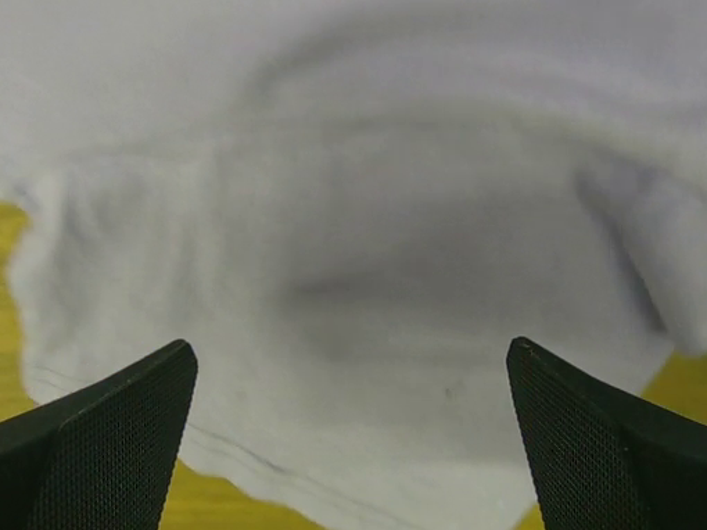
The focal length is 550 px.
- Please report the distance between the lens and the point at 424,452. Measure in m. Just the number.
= 0.191
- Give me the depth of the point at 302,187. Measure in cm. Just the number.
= 15.9
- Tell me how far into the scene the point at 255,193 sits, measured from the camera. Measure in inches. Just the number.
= 6.4
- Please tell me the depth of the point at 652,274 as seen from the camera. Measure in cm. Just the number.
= 14.9
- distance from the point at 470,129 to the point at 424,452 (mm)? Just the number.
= 113
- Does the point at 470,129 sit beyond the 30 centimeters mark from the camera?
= no
